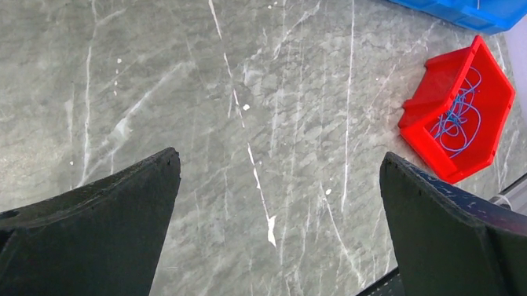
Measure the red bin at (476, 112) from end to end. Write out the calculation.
True size ≈ 17.4 cm
Edge pixels: (426, 62), (490, 163)
Size in the image = √((490 - 426)² + (163 - 62)²) = 120 px
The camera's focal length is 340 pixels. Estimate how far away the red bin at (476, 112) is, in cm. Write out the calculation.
Depth = focal length × true size / size in the image = 340 × 17.4 / 120 = 49.3 cm
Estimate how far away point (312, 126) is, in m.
0.41
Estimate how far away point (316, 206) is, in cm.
39.6
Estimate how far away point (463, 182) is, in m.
0.55
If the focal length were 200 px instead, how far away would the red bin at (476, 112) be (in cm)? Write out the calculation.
Depth = focal length × true size / size in the image = 200 × 17.4 / 120 = 29.0 cm
